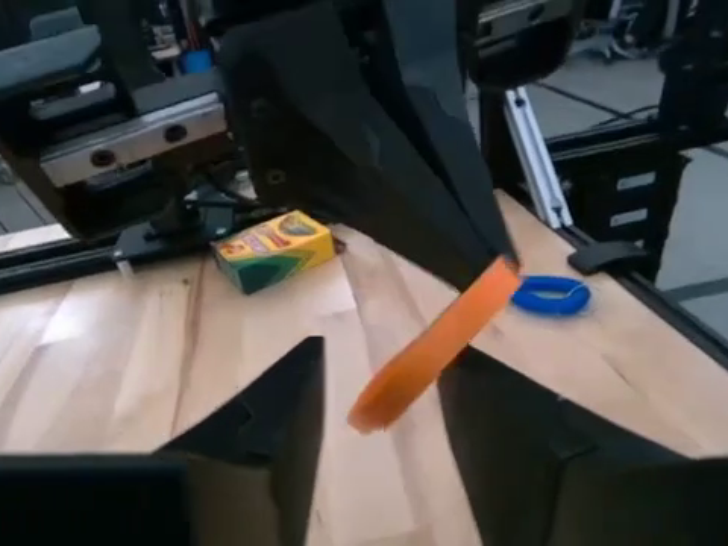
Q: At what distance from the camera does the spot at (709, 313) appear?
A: Roughly 1.504 meters from the viewpoint.
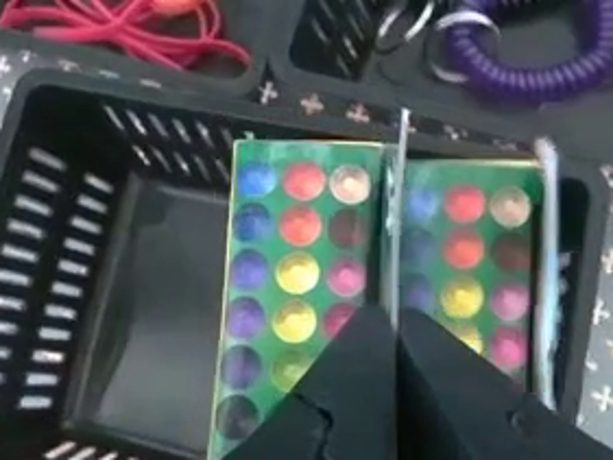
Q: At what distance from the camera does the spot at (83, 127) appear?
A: Roughly 0.207 meters from the viewpoint.
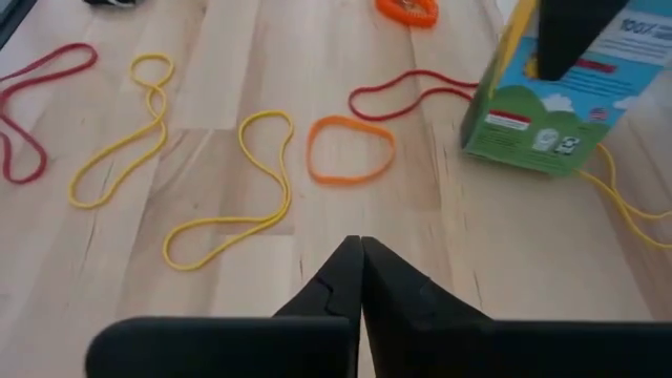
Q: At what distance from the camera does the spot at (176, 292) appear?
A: Roughly 0.184 meters from the viewpoint.
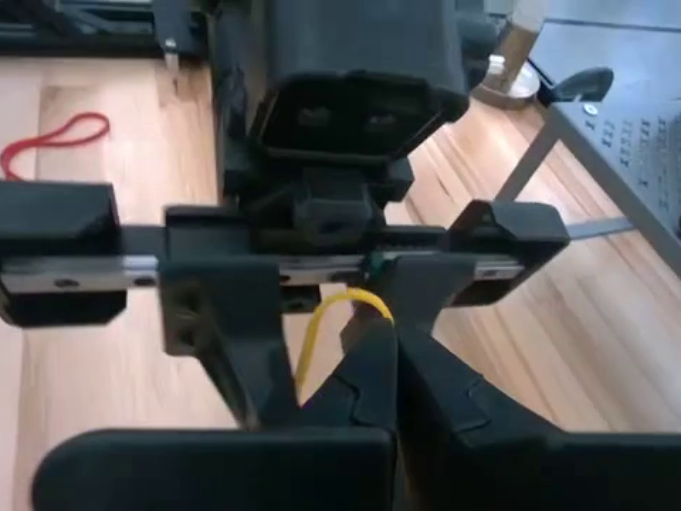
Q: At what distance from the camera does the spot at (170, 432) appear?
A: Roughly 0.038 meters from the viewpoint.
